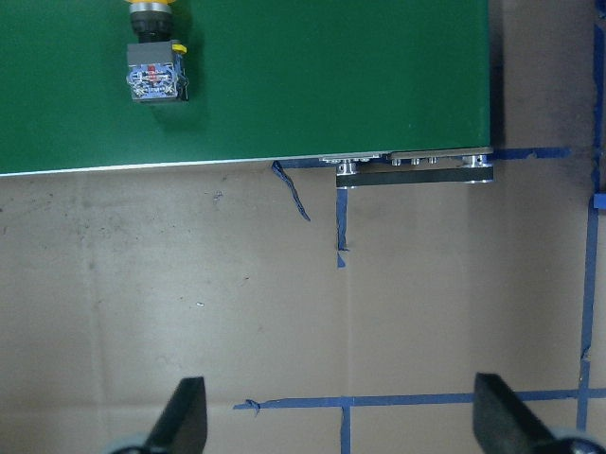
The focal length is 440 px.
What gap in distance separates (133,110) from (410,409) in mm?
380

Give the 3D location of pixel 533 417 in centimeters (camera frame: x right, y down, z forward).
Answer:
(6.0, 5.0, 11.6)

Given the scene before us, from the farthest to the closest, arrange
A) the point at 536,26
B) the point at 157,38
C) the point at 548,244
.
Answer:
the point at 548,244 > the point at 536,26 > the point at 157,38

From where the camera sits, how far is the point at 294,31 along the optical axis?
1.086ft

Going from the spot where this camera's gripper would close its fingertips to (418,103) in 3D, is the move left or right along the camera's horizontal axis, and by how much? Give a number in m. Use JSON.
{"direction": "right", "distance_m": 0.074}

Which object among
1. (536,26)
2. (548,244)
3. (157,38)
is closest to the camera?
(157,38)

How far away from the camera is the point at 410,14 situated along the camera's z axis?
0.328 metres

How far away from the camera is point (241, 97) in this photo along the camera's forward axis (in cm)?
33.8

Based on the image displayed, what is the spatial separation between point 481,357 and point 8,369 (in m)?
0.478

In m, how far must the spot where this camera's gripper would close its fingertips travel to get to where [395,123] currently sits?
0.231

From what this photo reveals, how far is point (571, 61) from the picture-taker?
398 mm

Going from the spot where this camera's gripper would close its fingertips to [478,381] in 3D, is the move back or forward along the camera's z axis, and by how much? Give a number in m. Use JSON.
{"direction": "back", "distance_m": 0.019}

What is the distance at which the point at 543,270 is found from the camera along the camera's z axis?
0.425 m

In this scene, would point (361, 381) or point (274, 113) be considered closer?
point (274, 113)

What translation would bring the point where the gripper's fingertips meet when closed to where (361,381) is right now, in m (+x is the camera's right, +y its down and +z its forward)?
(0.045, 0.098, 0.283)

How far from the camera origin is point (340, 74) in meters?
0.334

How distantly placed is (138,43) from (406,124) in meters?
0.208

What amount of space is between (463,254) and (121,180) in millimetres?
334

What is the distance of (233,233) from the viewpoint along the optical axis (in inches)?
16.68

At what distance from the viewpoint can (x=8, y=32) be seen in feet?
1.098

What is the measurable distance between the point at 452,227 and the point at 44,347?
0.422m

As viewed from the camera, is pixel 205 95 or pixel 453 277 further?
pixel 453 277

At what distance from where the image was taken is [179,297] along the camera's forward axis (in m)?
0.433

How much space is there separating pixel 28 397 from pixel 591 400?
57.4 centimetres

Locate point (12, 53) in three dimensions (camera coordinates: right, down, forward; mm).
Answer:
(-225, -134, 337)

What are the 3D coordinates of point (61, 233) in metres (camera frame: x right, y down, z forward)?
(-0.236, 0.006, 0.425)
